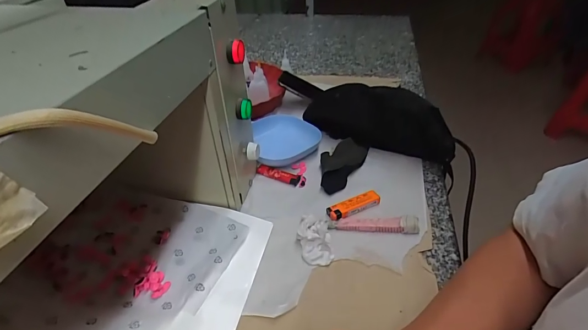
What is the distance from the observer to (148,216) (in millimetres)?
469

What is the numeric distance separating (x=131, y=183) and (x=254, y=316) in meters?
0.27

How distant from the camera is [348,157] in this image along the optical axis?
0.56 meters

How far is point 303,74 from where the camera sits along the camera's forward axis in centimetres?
85.5

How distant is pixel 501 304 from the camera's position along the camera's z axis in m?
0.33

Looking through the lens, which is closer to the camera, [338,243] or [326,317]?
[326,317]

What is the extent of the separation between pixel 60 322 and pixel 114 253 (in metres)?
0.10

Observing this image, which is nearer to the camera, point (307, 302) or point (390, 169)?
point (307, 302)

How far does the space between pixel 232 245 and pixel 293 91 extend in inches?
15.06

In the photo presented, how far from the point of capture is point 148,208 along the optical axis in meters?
0.48

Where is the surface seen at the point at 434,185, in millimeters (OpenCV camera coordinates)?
(220, 32, 526)

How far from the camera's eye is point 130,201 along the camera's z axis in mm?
485

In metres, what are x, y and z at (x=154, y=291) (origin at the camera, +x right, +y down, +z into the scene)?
(-0.155, 0.141, 0.372)

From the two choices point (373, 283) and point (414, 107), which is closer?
point (373, 283)

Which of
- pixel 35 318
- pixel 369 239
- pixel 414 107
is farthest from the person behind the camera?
pixel 414 107

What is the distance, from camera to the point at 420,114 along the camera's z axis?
0.53 meters

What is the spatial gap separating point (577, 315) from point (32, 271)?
1.737 ft

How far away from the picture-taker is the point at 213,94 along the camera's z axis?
383 mm

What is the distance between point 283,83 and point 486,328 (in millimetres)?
528

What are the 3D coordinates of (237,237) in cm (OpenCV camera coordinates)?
(-7.3, 9.3, 43.0)

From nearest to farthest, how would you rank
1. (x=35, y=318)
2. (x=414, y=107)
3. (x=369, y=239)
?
(x=35, y=318) → (x=369, y=239) → (x=414, y=107)

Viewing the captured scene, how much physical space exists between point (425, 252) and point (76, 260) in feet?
1.44

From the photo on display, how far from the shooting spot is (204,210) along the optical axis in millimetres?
464
